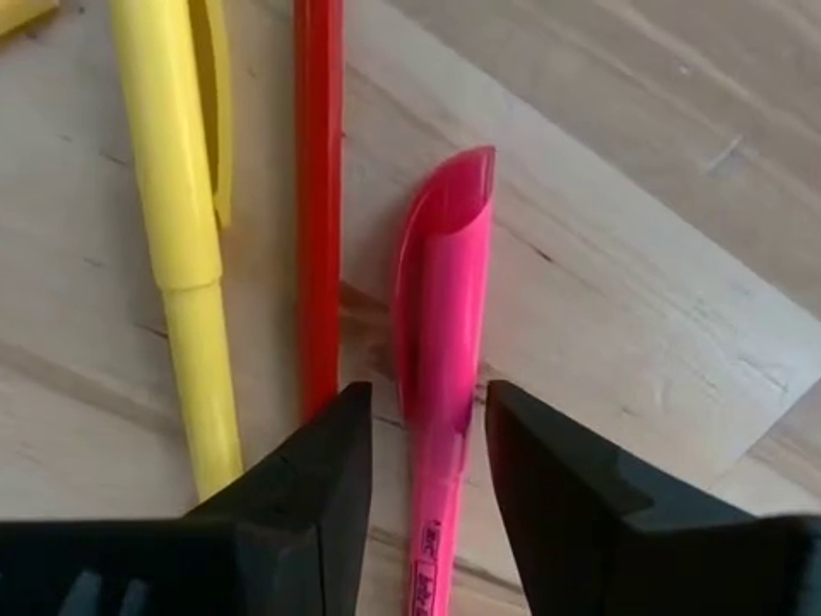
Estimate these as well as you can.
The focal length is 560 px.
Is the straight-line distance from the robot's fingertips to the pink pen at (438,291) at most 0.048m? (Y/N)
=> Y
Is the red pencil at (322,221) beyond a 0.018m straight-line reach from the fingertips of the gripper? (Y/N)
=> Y
